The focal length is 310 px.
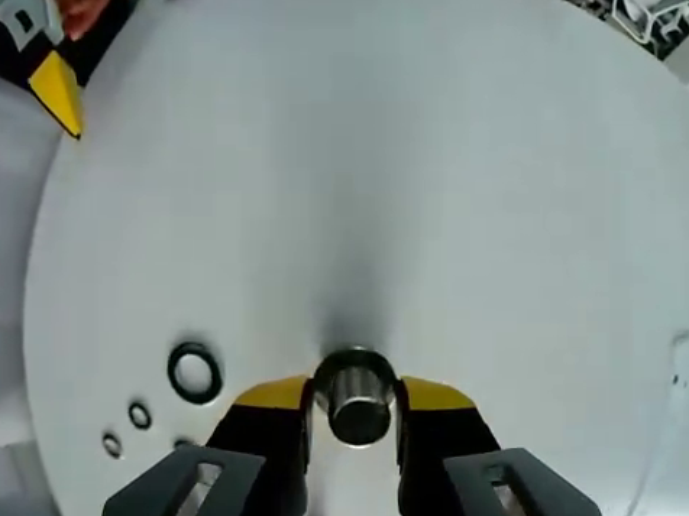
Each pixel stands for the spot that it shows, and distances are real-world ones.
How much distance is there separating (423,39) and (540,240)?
176 millimetres

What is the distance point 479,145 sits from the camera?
0.175m

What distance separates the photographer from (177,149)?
6.82 inches

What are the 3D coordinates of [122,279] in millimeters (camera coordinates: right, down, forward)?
(-140, 15, 157)

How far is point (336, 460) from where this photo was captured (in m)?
0.140

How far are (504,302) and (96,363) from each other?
0.851 ft

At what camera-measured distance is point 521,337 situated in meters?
0.153

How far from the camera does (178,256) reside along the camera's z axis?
16.0cm

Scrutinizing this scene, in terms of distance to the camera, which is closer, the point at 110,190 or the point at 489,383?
the point at 489,383

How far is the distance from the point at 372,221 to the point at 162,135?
158mm

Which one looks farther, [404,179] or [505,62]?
[505,62]

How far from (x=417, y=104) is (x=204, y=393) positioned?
21.9cm

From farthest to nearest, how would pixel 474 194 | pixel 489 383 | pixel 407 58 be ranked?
pixel 407 58 > pixel 474 194 > pixel 489 383

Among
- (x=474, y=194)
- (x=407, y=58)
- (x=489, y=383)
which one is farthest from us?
(x=407, y=58)

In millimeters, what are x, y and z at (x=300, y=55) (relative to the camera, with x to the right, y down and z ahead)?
(-32, -148, 188)

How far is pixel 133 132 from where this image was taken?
0.177 metres

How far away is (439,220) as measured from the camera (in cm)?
16.5

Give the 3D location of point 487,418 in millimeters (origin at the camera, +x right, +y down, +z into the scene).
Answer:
(80, 92, 144)

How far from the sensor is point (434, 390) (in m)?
0.092

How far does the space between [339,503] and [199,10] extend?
0.419 meters

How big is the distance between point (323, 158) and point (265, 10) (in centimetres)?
17.5

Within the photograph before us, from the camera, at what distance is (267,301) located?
6.14 inches

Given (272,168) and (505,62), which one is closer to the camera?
(272,168)
